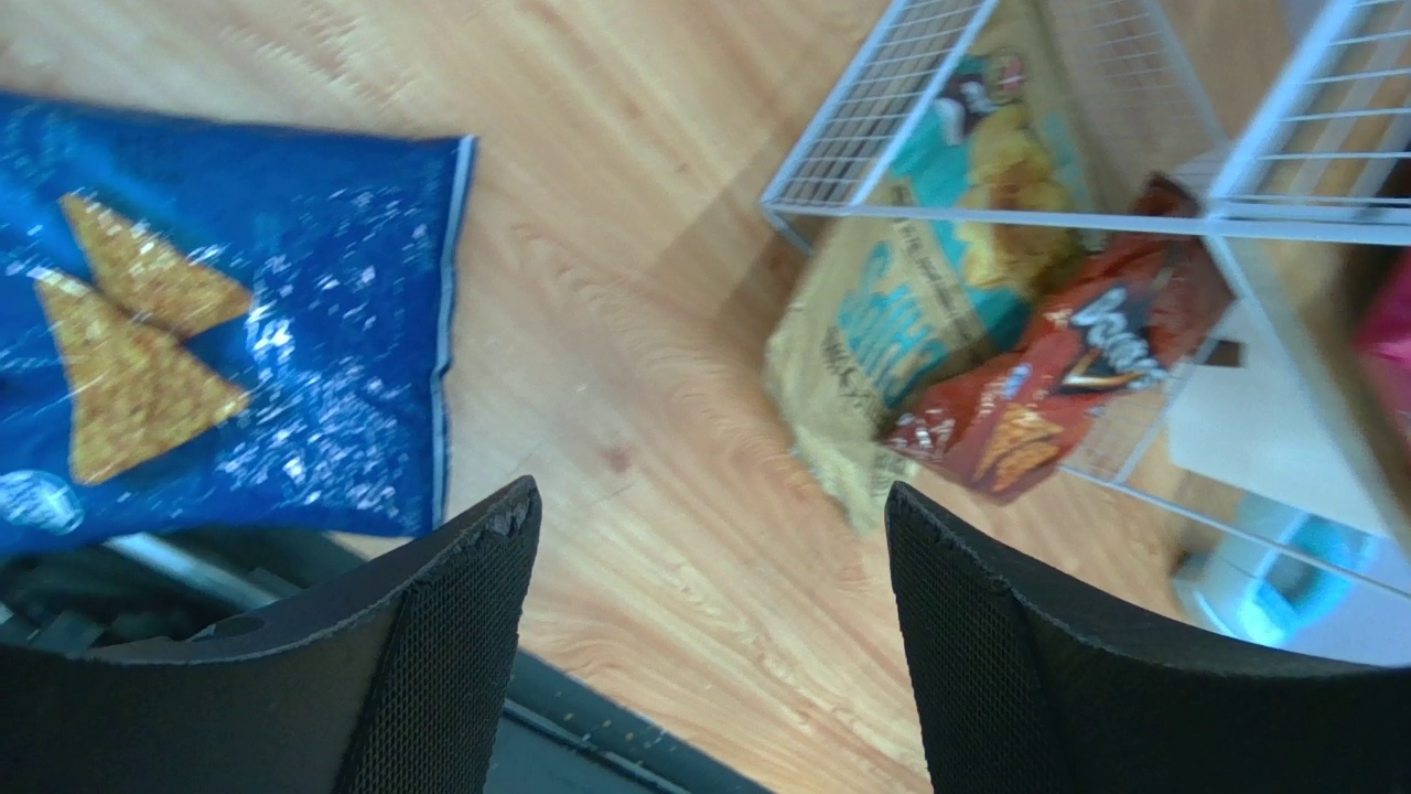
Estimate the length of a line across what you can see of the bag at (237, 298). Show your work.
Real size ≈ 15.2 cm
Edges: (237, 126), (237, 526)
Size in the image = 526 - 126 = 400 px
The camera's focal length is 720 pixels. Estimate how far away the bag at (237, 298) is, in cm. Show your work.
Distance = focal length × real size / size in the image = 720 × 15.2 / 400 = 27.4 cm
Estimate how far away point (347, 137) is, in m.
0.285
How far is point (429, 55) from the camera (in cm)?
30.6
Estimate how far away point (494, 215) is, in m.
0.335
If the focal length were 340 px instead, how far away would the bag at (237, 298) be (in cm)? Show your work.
Distance = focal length × real size / size in the image = 340 × 15.2 / 400 = 12.9 cm
